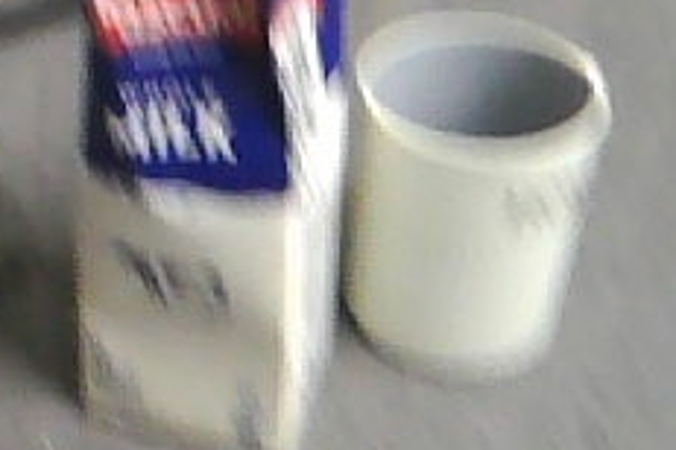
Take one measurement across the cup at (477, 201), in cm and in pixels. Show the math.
Real size ≈ 13.1 cm
Edge pixels: (469, 379), (486, 17)
Size in the image = √((486 − 469)² + (379 − 17)²) = 362 px
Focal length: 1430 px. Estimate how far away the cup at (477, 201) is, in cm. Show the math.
Distance from the camera = focal length × real size / size in the image = 1430 × 13.1 / 362 = 51.7 cm
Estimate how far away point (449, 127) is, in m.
0.53
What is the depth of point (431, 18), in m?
0.69
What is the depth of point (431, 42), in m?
0.51
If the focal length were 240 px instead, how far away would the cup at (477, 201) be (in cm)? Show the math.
Distance from the camera = focal length × real size / size in the image = 240 × 13.1 / 362 = 8.7 cm
